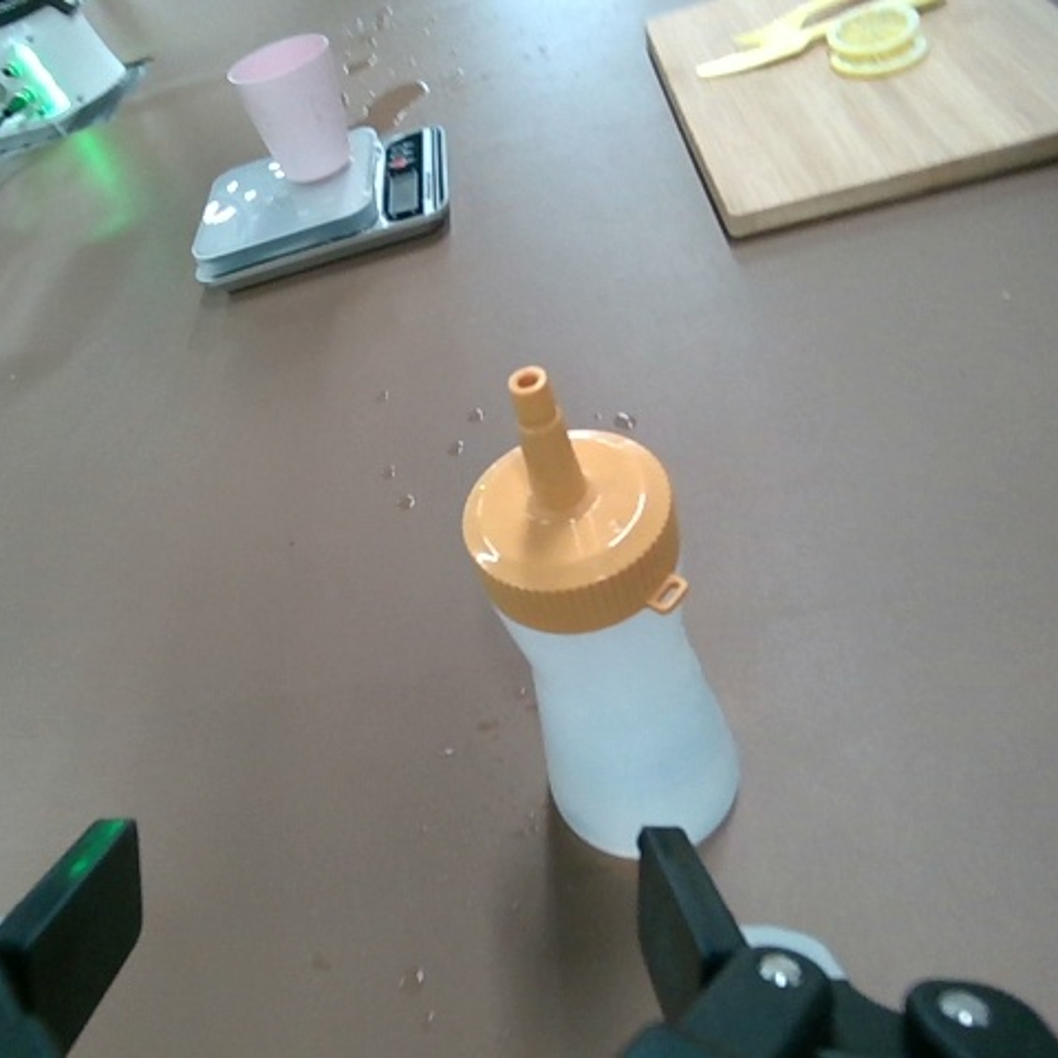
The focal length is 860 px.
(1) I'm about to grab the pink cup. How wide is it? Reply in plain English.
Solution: The breadth of the pink cup is about 66 mm.
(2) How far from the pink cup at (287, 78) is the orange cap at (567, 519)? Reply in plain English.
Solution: The segment joining the orange cap at (567, 519) and the pink cup at (287, 78) has a length of 514 mm.
